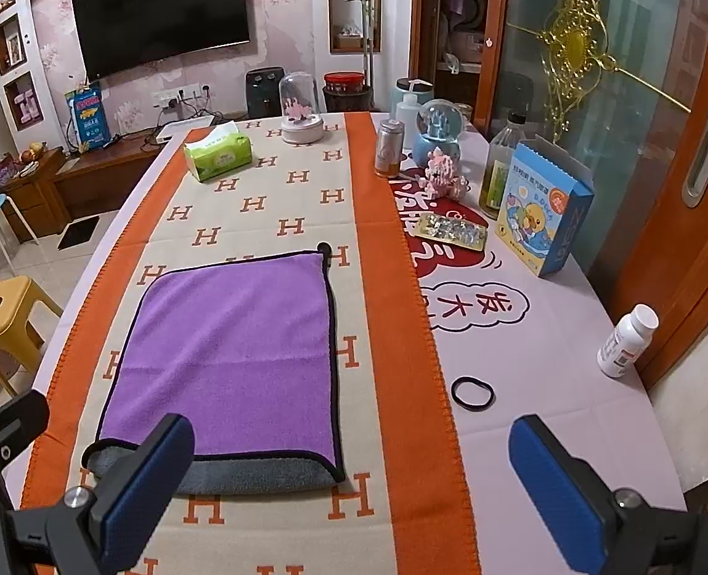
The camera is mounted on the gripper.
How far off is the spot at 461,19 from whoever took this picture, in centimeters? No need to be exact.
Close to 140 cm.

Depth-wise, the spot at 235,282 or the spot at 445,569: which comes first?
The spot at 445,569 is closer to the camera.

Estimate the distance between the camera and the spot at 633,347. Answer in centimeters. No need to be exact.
Its depth is about 36 cm.

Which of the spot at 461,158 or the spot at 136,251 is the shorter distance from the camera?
I'd say the spot at 136,251.

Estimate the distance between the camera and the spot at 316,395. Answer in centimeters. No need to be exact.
It's 40 cm away.

